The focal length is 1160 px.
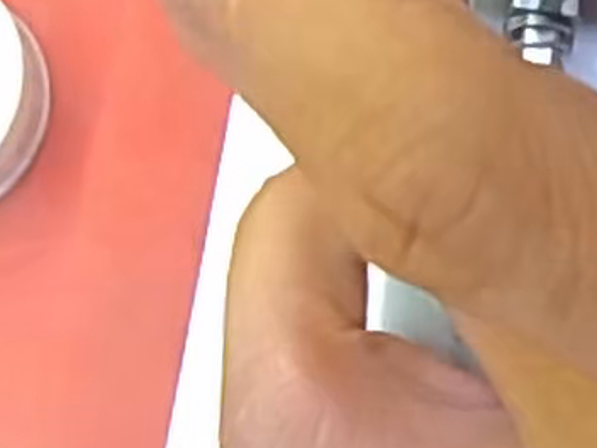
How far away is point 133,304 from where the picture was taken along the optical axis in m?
0.16

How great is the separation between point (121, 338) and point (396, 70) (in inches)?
3.59

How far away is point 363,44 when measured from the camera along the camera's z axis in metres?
0.08

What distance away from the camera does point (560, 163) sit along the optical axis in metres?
0.08

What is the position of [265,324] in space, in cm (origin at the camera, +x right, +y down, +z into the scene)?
(-0.3, 1.0, 11.3)

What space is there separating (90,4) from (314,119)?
95mm

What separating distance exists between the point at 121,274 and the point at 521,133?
3.77 inches

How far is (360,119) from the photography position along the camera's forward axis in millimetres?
82

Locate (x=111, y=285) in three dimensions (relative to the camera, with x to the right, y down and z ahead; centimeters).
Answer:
(-2.6, 0.8, 16.5)

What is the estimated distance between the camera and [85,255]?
0.543 ft

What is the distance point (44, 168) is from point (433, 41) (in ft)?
0.32

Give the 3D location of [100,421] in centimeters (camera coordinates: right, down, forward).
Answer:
(-2.6, 2.6, 16.0)

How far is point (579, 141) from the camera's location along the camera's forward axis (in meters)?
0.08

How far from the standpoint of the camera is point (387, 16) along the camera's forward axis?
84 millimetres

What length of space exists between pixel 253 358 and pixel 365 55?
0.131 feet

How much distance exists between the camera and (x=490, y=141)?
3.09 inches

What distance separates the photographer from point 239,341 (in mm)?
114
